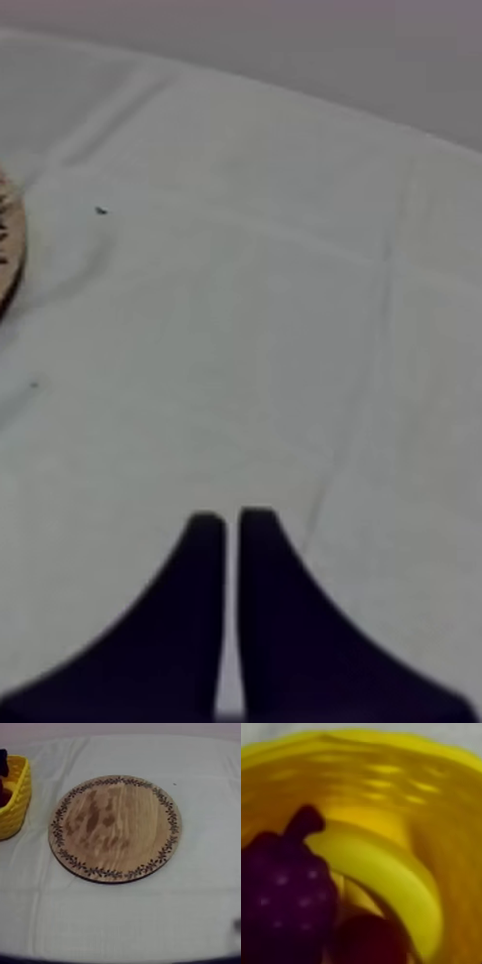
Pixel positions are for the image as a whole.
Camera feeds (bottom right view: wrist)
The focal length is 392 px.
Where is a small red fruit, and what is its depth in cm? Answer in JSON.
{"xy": [371, 952], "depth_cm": 23.6}
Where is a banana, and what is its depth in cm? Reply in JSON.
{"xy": [398, 884], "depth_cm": 24.3}
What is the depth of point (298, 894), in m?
0.217
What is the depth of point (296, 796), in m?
0.220
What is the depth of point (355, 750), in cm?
17.7
